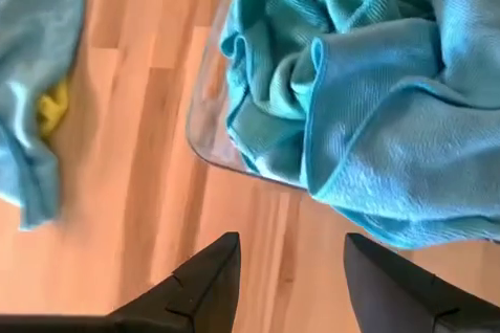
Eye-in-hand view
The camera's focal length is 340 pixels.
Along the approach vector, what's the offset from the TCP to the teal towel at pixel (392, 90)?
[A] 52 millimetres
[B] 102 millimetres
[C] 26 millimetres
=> B
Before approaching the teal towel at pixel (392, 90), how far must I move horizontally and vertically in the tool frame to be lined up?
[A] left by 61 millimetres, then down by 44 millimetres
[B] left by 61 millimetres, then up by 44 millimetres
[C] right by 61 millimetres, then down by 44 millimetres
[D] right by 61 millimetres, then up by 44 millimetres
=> D
